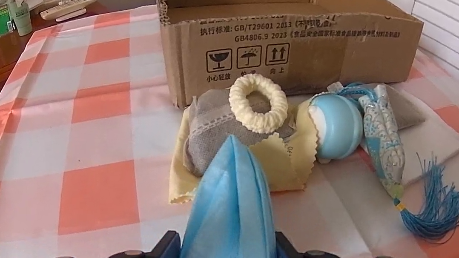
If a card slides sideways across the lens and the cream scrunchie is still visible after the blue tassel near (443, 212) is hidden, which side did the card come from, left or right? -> right
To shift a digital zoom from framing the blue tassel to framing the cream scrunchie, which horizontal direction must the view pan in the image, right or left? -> left
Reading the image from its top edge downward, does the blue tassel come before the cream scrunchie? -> no
